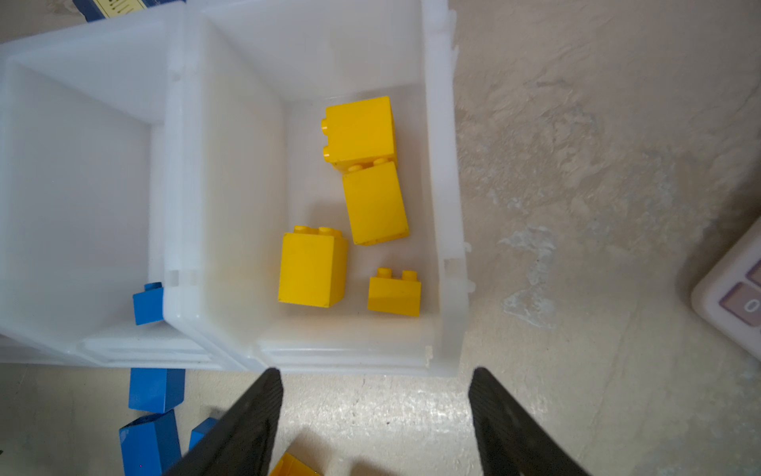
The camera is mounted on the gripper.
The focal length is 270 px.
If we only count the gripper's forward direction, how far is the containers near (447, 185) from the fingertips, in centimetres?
3.7
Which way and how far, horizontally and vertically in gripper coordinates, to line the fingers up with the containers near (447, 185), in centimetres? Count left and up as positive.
[-2.8, 5.7]
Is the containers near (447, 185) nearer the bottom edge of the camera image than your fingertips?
no
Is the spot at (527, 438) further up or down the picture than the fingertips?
down
